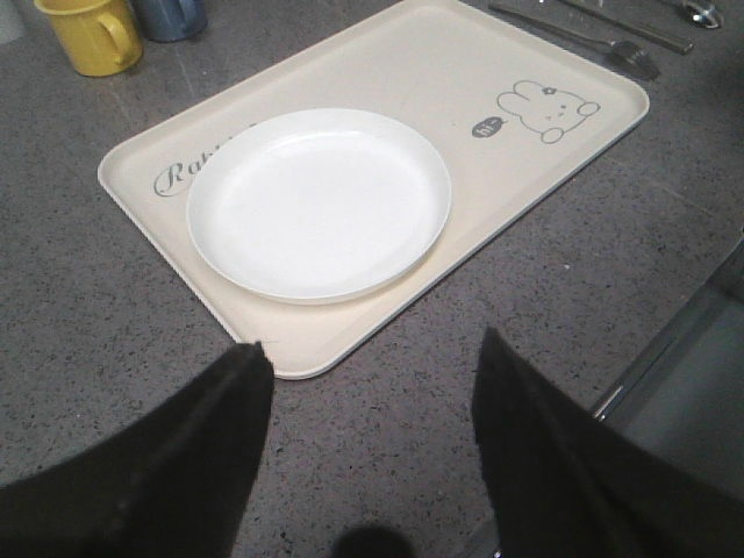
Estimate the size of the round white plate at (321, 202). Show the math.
Actual span ~ 18.0 cm
Edge pixels: (188, 206), (449, 206)
Span in the image = 449 - 188 = 261 px
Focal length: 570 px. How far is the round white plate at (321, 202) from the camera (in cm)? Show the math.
Distance from the camera = focal length * actual span / span in the image = 570 * 18.0 / 261 = 39.3 cm
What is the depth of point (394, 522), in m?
0.280
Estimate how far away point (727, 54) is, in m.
0.505
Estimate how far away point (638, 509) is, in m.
0.066
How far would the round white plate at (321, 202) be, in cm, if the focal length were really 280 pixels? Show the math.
Distance from the camera = focal length * actual span / span in the image = 280 * 18.0 / 261 = 19.3 cm
